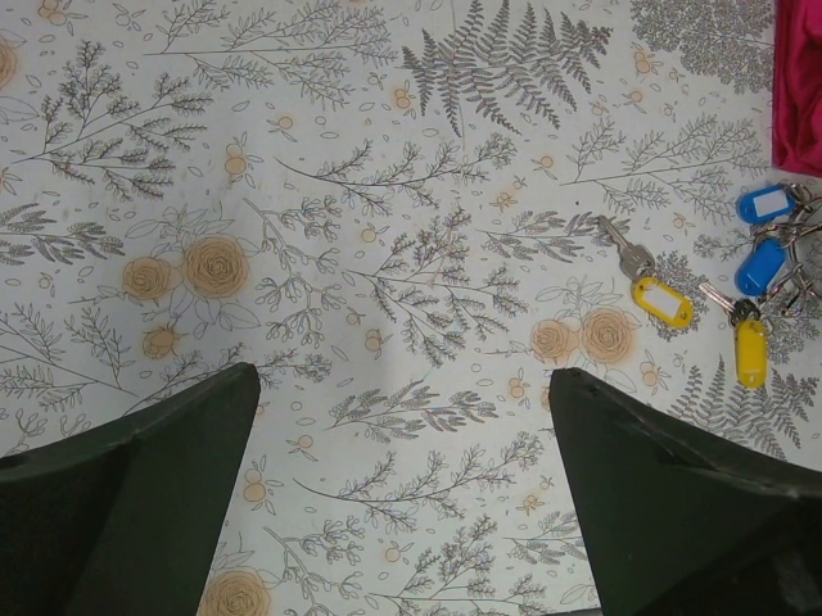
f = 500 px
Relative to the yellow key at (651, 294), tell me if the red cloth at (798, 76) is right or left in the image.
Answer:
right
To close up the space between the gripper and the blue key at (754, 275), which way should the gripper move sideways?
Answer:
right
Considering only the vertical axis of the image, is the blue key at (754, 275) down or up from the red cloth at (798, 76)?
Answer:
down
